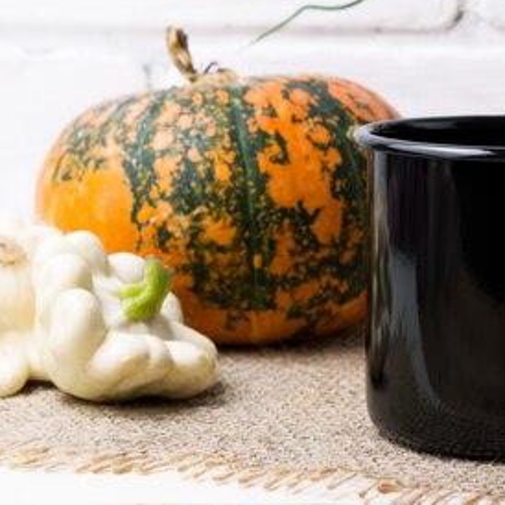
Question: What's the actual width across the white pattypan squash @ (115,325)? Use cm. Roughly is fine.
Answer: 6 cm.

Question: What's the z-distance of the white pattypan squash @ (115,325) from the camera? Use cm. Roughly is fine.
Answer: 68 cm.

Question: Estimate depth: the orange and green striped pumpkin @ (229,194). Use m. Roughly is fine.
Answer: 0.74 m.

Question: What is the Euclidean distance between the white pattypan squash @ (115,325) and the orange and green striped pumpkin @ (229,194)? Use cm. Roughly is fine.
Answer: 8 cm.

